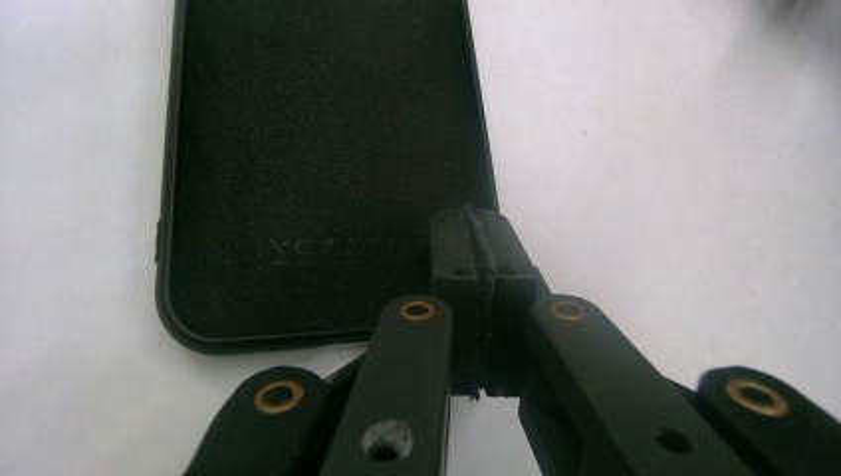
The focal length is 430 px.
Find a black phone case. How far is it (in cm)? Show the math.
Position in the image: (328, 141)
Endpoints: (165, 176), (490, 176)
Apparent size = 490 - 165 = 325 px
Real size ≈ 8.3 cm
Distance from the camera = focal length * real size / apparent size = 430 * 8.3 / 325 = 11.0 cm
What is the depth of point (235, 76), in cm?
10.8
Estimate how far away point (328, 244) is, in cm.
10.4
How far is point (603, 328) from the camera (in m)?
0.067
